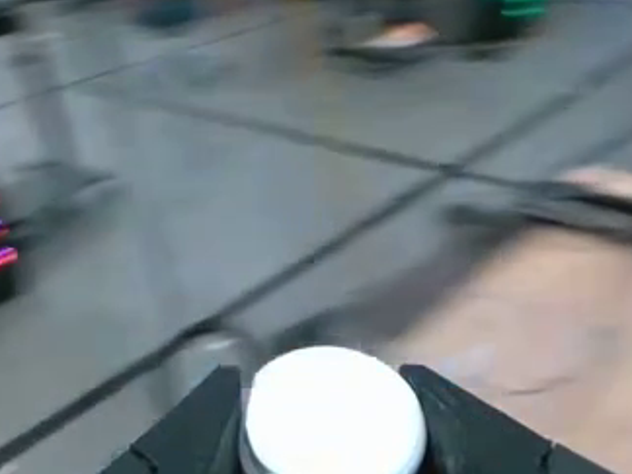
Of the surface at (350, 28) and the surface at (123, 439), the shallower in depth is the surface at (123, 439).
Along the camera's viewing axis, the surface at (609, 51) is 4.50 metres out.
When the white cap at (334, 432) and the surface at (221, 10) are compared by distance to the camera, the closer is the white cap at (334, 432).
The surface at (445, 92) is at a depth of 4.19 metres.
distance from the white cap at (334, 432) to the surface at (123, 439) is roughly 1.75 metres
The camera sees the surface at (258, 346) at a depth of 1.98 metres.
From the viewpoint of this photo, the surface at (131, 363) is 1.95 metres away.
